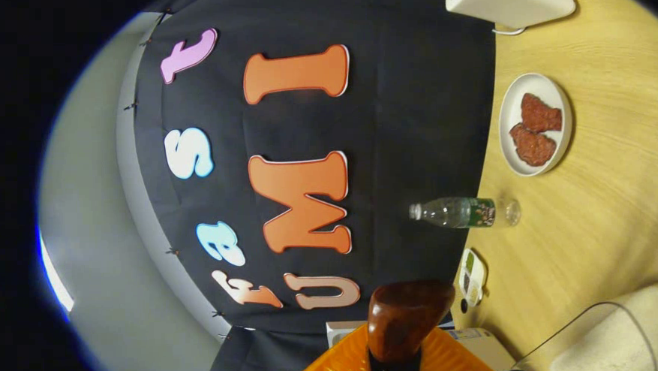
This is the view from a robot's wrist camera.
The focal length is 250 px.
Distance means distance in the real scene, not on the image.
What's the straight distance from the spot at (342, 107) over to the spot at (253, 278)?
78.9 cm
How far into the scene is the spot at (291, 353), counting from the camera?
85.7 cm
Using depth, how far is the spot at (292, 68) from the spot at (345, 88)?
15.7 cm
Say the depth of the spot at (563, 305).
17.2 cm
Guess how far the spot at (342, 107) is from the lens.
57.2 cm
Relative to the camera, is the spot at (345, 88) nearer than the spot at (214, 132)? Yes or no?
Yes
